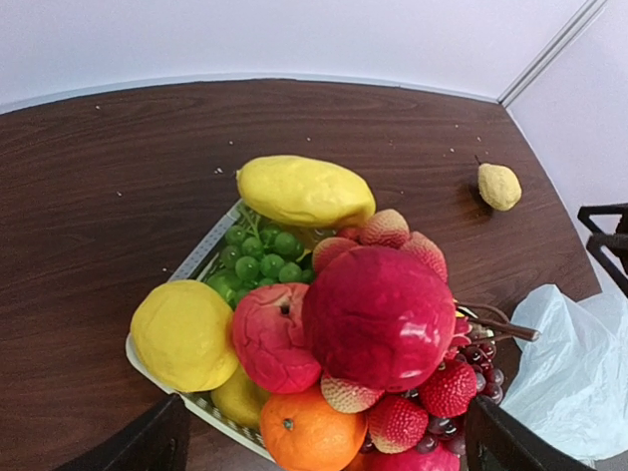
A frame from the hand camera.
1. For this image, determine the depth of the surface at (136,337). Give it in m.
approximately 0.190 meters
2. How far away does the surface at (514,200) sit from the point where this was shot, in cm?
approximately 49.3 centimeters
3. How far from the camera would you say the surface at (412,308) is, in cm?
approximately 12.8 centimeters
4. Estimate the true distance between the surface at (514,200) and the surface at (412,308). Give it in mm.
approximately 480 millimeters
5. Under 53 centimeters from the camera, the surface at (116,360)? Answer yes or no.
yes
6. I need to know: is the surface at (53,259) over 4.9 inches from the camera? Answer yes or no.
yes
